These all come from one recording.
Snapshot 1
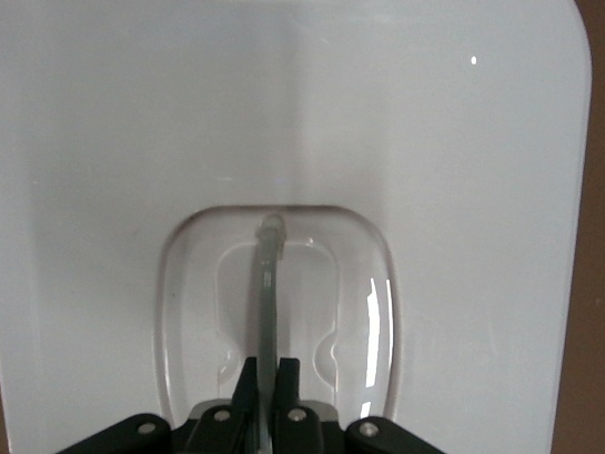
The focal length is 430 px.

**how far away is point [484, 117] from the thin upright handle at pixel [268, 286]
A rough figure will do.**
12 cm.

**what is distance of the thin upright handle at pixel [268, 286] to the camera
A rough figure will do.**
18 cm.

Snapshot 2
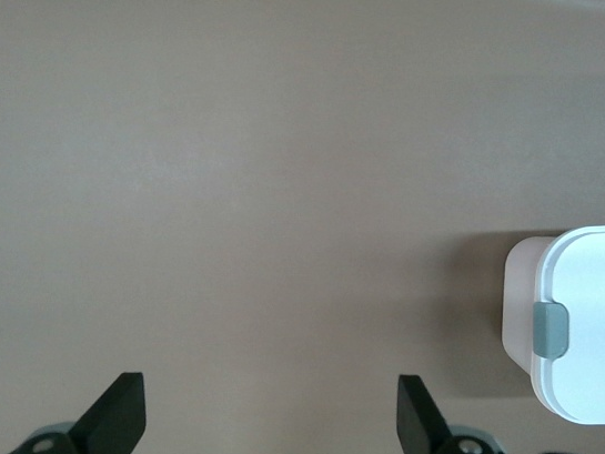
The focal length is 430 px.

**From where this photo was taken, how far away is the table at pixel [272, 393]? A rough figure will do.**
66 cm.

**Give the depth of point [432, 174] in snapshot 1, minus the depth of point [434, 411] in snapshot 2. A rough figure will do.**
6 cm.

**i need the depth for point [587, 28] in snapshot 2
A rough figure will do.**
64 cm.

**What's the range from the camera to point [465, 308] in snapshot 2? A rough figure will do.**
66 cm.

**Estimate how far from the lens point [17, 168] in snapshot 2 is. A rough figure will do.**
63 cm.

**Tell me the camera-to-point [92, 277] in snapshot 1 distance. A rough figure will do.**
19 cm.

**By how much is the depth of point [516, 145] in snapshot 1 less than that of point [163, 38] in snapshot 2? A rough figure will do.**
44 cm.

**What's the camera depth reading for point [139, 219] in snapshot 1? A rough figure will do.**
19 cm.

